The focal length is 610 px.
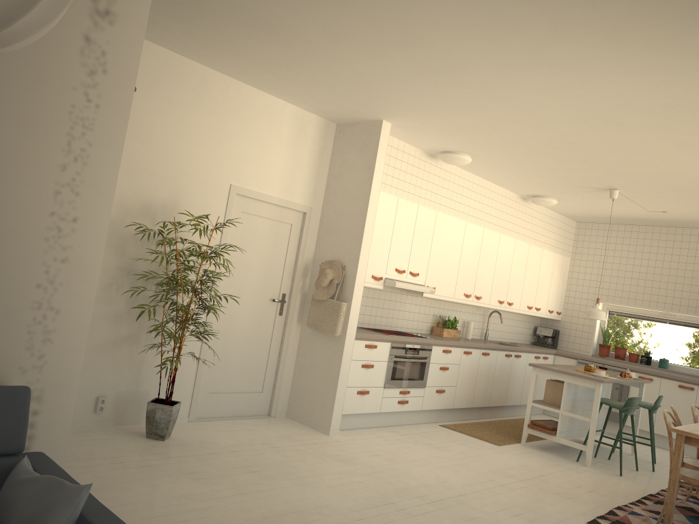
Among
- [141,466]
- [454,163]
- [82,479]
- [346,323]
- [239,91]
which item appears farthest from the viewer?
[454,163]

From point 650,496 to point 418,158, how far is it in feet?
12.4

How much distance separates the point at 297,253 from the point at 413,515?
8.96ft

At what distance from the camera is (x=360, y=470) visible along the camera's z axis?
4.55 meters

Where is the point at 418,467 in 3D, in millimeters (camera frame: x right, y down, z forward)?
(555, 1696, 4900)

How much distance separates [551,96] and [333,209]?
232 cm

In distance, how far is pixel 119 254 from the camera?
14.8 feet

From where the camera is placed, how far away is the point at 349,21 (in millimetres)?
3593

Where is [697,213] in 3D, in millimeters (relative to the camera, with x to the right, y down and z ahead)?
(4147, -528, 7203)

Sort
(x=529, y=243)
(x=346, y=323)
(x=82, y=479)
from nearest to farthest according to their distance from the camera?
1. (x=82, y=479)
2. (x=346, y=323)
3. (x=529, y=243)

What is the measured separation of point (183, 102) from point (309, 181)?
146cm

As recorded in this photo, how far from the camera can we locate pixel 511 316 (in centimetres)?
878

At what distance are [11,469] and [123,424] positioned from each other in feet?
8.39

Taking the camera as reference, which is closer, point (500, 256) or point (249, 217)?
point (249, 217)

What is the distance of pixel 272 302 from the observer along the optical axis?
222 inches

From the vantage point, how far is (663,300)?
8.29 m

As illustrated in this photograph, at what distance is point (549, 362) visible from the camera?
855 cm

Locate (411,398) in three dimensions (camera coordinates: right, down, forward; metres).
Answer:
(0.65, 1.47, 6.32)

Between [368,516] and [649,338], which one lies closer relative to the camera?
[368,516]

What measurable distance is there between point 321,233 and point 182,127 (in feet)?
5.61

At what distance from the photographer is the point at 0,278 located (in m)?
2.37

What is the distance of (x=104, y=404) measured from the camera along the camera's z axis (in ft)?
14.7

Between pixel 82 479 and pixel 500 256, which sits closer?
pixel 82 479
